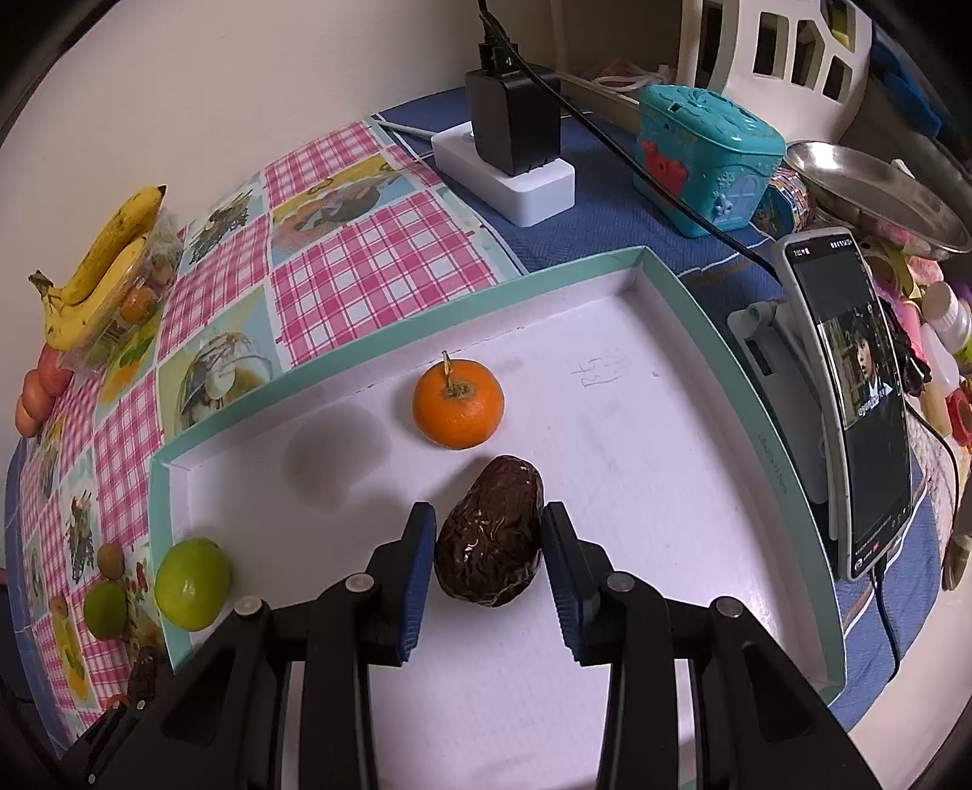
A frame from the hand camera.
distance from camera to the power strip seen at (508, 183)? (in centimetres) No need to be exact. 18
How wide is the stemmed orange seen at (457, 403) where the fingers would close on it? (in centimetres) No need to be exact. 3
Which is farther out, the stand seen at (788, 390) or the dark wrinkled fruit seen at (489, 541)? stand
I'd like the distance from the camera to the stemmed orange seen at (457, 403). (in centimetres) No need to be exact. 13
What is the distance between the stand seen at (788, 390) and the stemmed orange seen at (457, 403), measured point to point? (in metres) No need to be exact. 0.16
